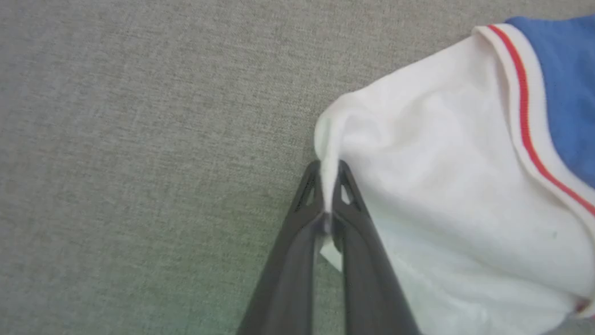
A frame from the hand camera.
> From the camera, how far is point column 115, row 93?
It's roughly 12.0 centimeters from the lens.
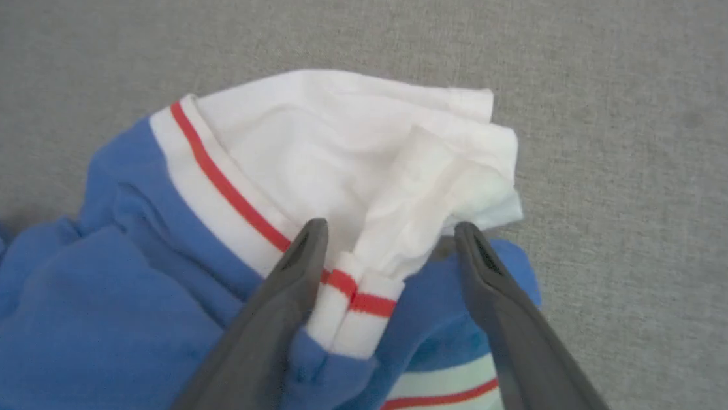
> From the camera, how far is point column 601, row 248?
It's roughly 12.5 centimeters from the lens.
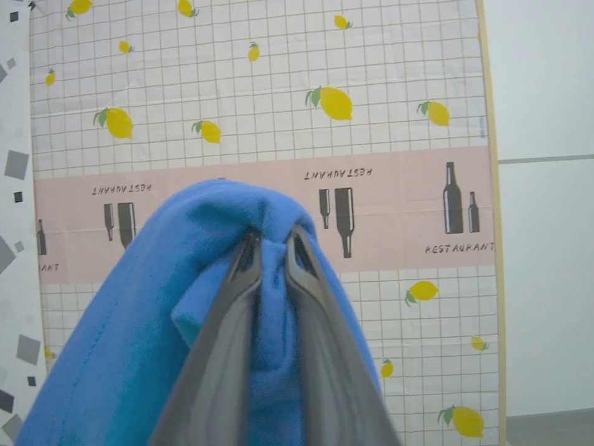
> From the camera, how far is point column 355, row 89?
It's roughly 78.8 centimeters from the lens.
